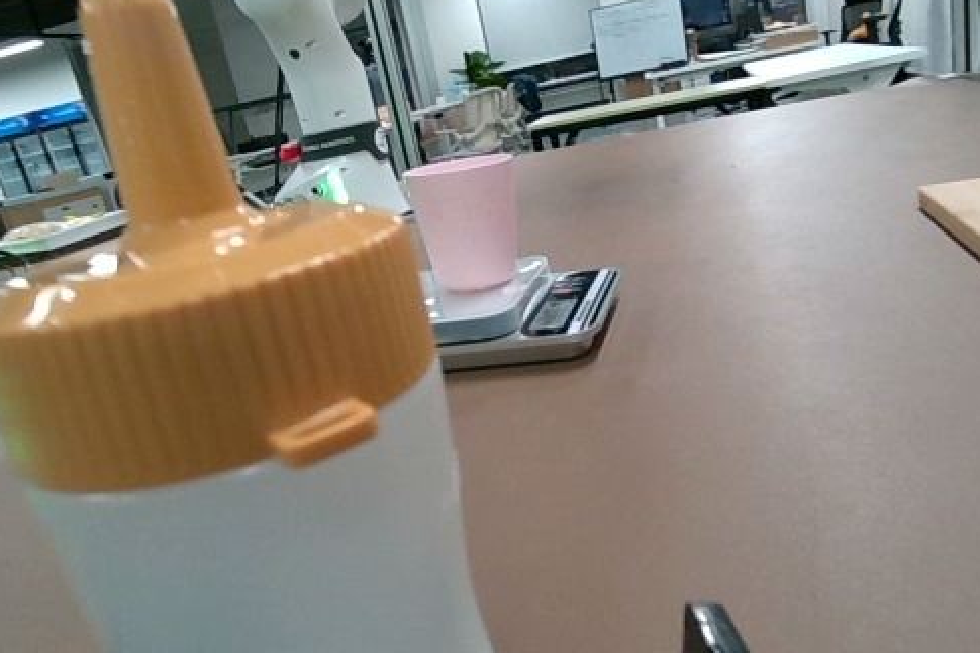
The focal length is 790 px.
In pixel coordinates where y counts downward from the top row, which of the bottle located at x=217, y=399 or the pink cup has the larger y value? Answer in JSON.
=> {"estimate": "the bottle"}
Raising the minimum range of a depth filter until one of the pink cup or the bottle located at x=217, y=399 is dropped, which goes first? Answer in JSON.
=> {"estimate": "the bottle"}
